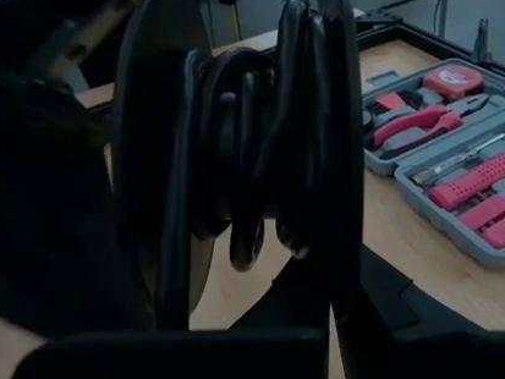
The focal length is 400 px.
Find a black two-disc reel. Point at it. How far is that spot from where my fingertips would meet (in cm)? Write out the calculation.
Where the fingertips would meet: pixel (332, 247), depth ≈ 10.9 cm
Black two-disc reel: pixel (239, 141), depth ≈ 8.6 cm
Forward = object depth − fingertip depth = 8.6 − 10.9 = -2.3 cm
Right of the fingertips ≈ -2.2 cm
Down from the fingertips ≈ -2.7 cm
Total distance = √(forward² + right² + down²) = √((-2.3)² + (-2.2)² + (-2.7)²) = 4.2 cm
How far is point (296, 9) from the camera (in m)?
0.085
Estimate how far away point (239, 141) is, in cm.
8.6
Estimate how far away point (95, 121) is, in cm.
13.5
